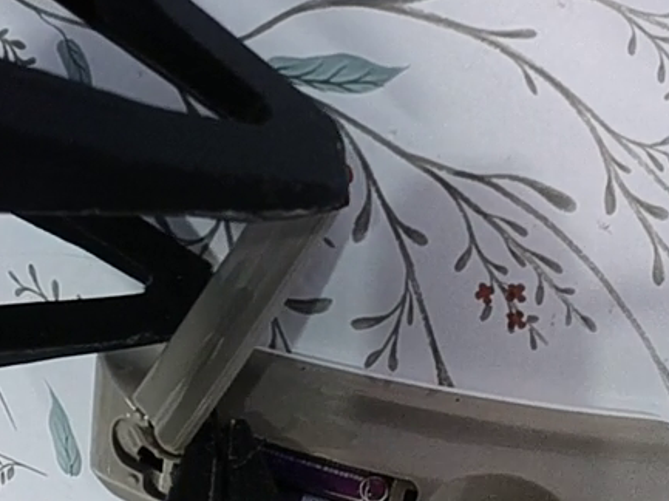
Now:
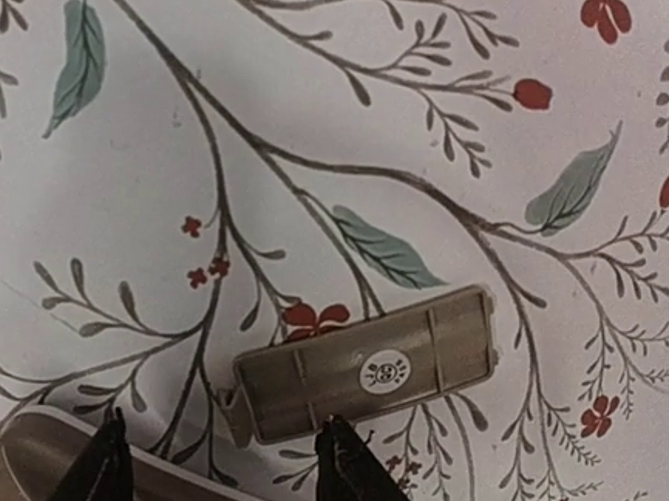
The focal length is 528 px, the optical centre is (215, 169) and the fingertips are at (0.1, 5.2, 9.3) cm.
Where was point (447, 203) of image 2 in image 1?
[357, 2]
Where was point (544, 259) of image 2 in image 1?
out of view
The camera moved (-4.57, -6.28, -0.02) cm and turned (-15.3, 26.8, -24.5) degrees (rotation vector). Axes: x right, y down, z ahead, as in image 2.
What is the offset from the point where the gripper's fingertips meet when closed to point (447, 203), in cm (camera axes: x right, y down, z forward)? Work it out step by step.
Match in image 1: (357, 2)
Lens distortion: large, but it mostly cancels out here
With the camera's turn undone = (357, 2) rotated by (15.3, -26.8, 24.5) degrees = (206, -128)
Parallax in y = -128 - 203 = -331 px
Pixels from centre = -128 - 169 = -297 px
Depth = (focal length · move down - pixels from centre · move ahead) / parallax = (528 · (-6.28) - (-297) · (-0.02)) / (-331) = (-3315.84 - 5.94) / (-331) = -3321.78 / (-331) = 10.0 cm
Right of the camera ≈ 4.7 cm
Down from the camera ≈ 0.7 cm
Offset = (right, down, depth) - fingertips = (4.7, 0.7, 10.0) - (0.1, 5.2, 9.3) = (4.6, -4.5, 0.7) cm
Would the fingertips close on that exact spot? no
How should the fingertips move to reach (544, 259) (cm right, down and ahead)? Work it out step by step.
Match in image 1: out of view, so can't triangulate
Depth by eye ≈ 9.9 cm
Right of the camera ≈ 7.2 cm
Down from the camera ≈ 2.0 cm
Offset = (right, down, depth) - fingertips = (7.2, 2.0, 9.9) - (0.1, 5.2, 9.3) = (7.1, -3.2, 0.6) cm
Would the fingertips close on that exact spot? no
